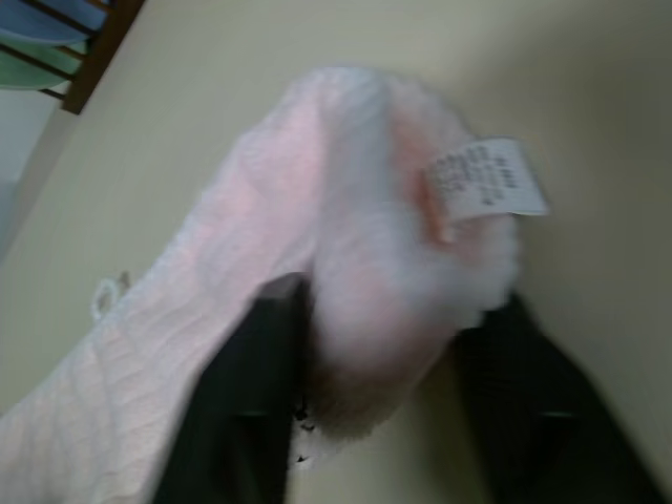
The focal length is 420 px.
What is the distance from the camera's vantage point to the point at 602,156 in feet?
0.249

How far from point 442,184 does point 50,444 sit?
19.5cm

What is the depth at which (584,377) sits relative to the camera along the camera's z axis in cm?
6.3

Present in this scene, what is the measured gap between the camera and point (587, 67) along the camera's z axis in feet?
0.268

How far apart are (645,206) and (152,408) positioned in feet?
0.470

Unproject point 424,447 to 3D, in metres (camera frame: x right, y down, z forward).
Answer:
(0.018, 0.037, 0.077)

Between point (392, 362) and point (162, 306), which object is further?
point (162, 306)

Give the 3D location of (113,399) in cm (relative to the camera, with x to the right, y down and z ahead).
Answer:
(-8.2, 5.6, 15.5)

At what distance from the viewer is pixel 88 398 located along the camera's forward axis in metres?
0.166

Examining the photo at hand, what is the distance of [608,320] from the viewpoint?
0.072 meters

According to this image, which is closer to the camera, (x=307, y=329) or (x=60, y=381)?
(x=307, y=329)

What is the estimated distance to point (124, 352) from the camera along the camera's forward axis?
15.5 cm

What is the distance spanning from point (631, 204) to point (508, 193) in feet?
0.067

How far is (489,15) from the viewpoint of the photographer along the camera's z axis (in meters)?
0.099

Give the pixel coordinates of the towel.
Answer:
(315, 242)

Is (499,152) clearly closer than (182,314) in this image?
Yes

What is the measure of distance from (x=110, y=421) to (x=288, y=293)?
0.123m

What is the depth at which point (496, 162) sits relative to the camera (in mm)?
80
